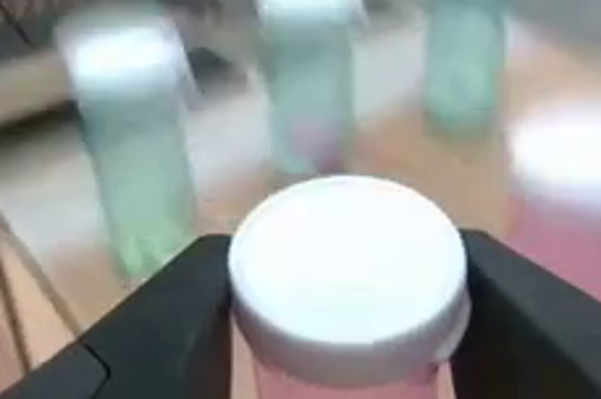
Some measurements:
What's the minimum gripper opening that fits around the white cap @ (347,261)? 1.0 inches
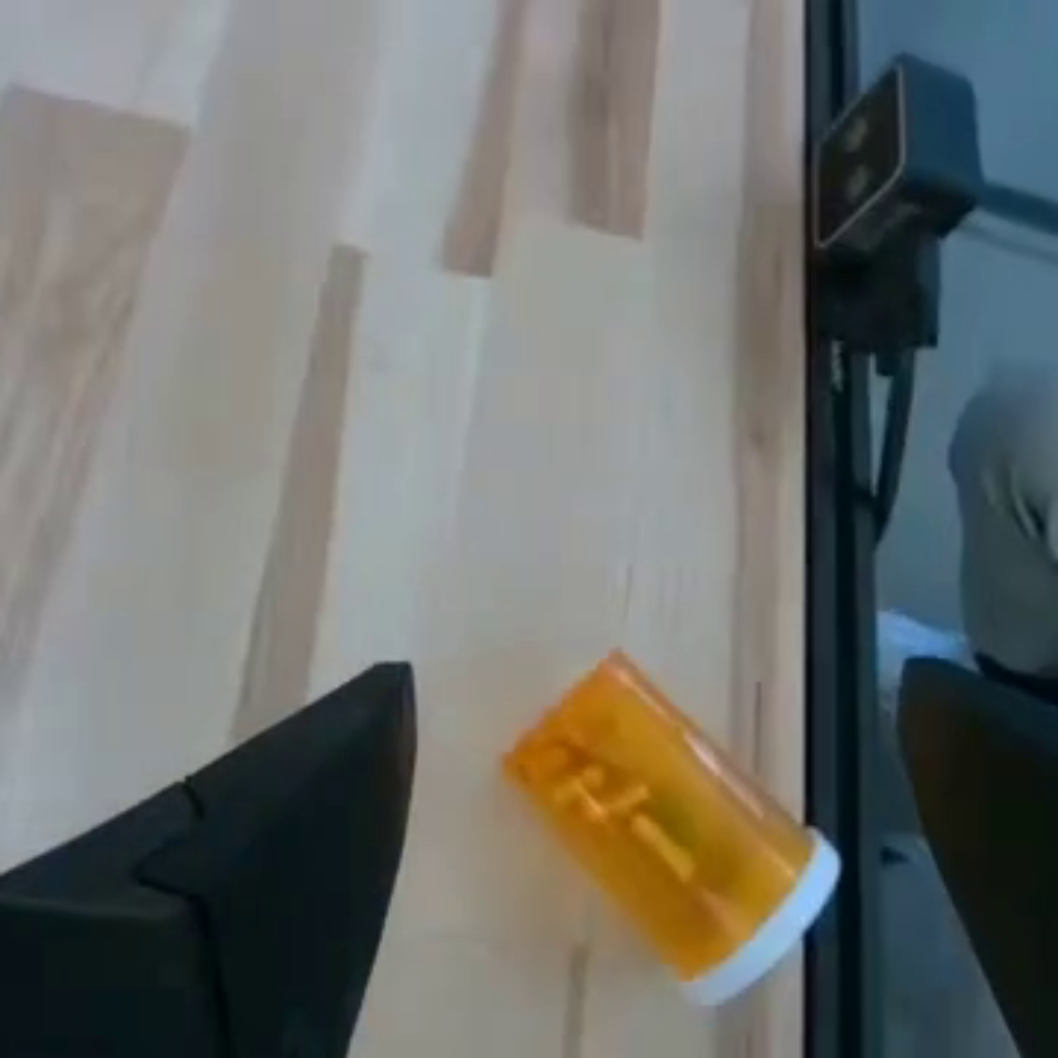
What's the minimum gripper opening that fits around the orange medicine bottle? 1.5 inches
